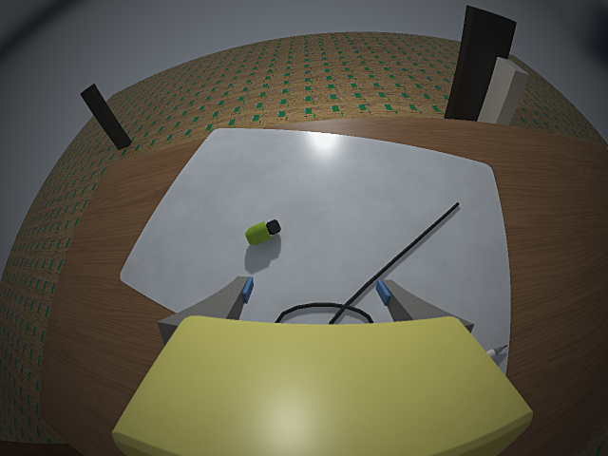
**What's the length of the vector from the point at (474, 24) to the plug at pixel (262, 232), in centimeters?**
around 180.3 centimetres

**Given the point at (100, 344) and the point at (474, 24), return the one farther from the camera.**
the point at (474, 24)

**Depth estimate for the plug at pixel (262, 232), please. Measure in centimeters.**
around 25.9 centimetres

**I want to know how far the point at (396, 237) is from the camera. Measure in centimeters.**
around 25.6 centimetres

**I want to know how far the point at (109, 324) is from the camera. Measure in centimeters.**
around 23.7 centimetres

**How far is the point at (114, 392) to the point at (100, 344), in centimeters?**
around 7.1 centimetres

**depth check: the point at (62, 323) beyond the point at (114, 392)? Reply YES or NO.**
YES

